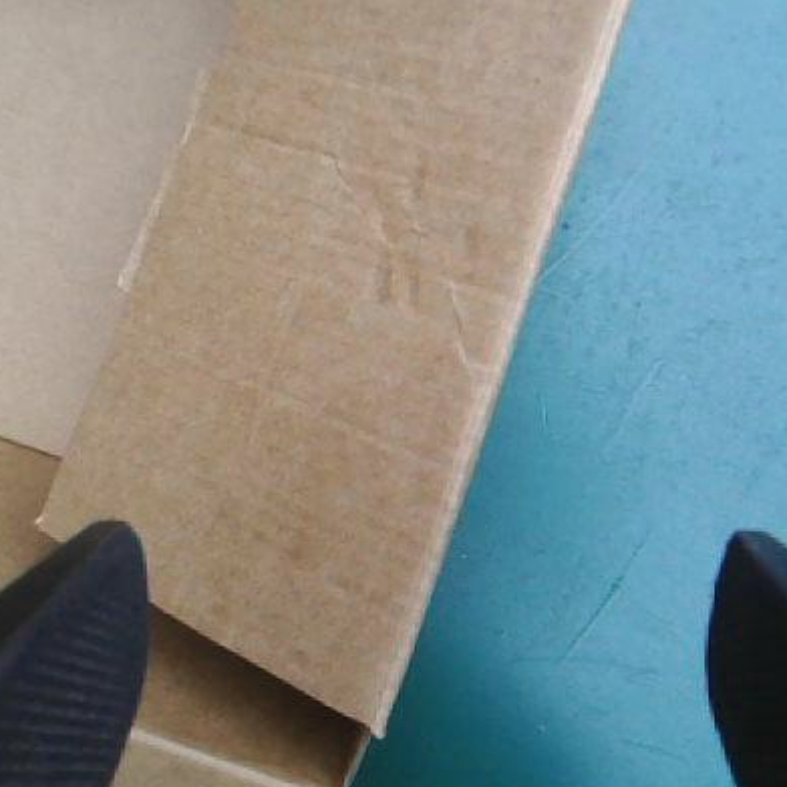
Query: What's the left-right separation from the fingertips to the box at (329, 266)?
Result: 1.9cm to the left
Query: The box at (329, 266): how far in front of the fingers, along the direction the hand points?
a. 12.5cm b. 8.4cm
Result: b
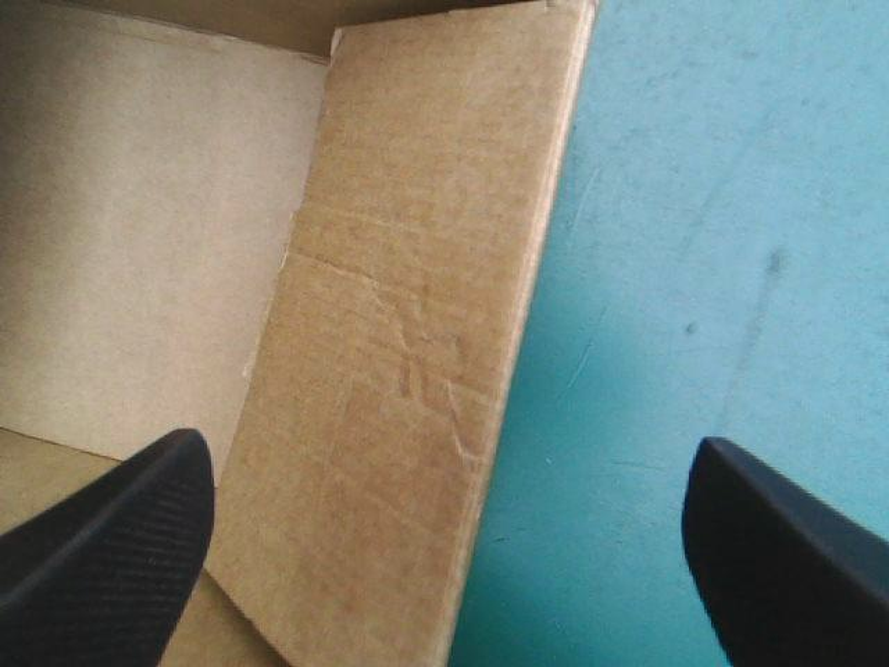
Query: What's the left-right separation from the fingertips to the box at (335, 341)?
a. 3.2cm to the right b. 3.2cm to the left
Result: b
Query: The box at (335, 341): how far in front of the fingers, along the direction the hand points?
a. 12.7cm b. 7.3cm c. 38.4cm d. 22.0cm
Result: b
